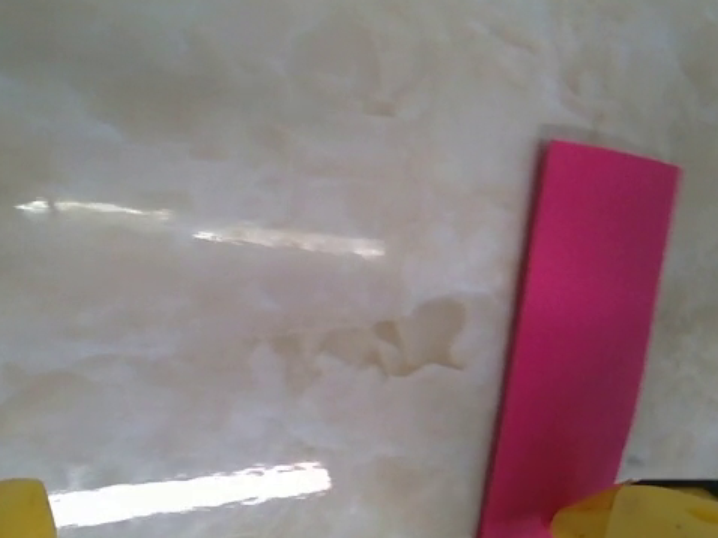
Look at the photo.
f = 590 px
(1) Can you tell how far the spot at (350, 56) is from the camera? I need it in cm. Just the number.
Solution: 17.2
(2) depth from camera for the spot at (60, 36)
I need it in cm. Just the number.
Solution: 13.1
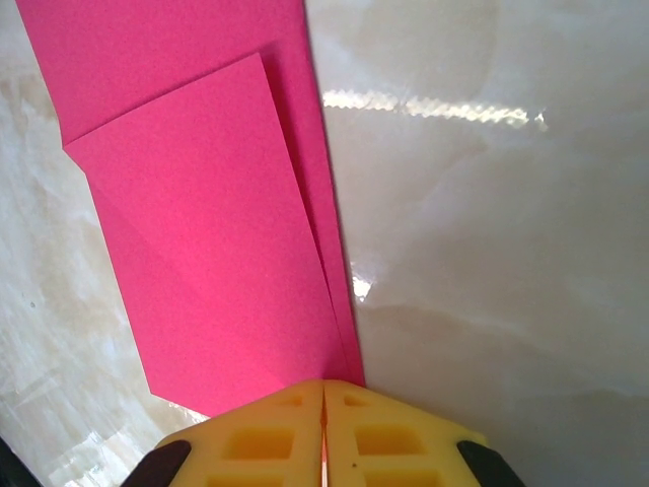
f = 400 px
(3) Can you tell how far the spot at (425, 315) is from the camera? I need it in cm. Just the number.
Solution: 7.1
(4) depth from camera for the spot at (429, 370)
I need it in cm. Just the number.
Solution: 7.4
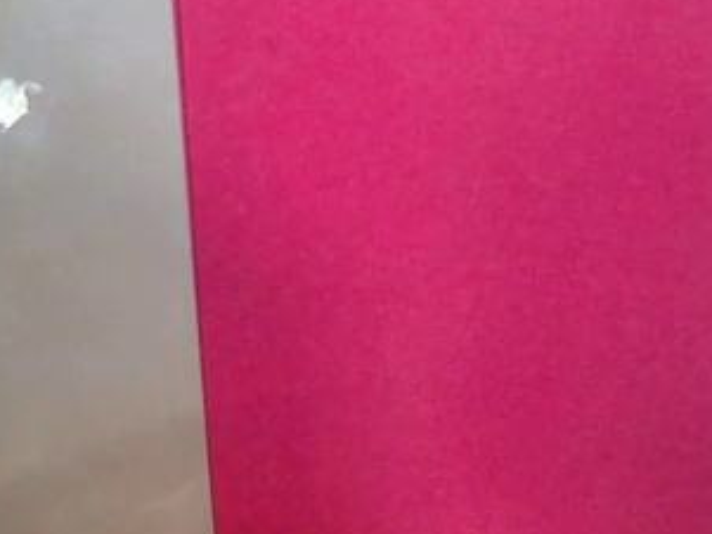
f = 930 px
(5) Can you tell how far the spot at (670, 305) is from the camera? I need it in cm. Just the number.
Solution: 10.8
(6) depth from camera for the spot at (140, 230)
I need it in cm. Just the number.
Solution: 7.0
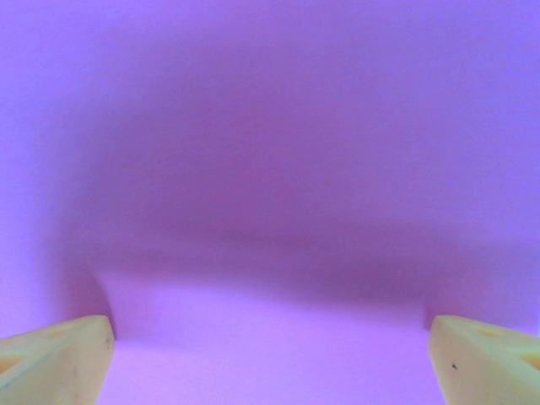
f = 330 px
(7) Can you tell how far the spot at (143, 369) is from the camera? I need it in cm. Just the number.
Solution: 10.0
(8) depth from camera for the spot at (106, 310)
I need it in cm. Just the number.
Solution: 9.3
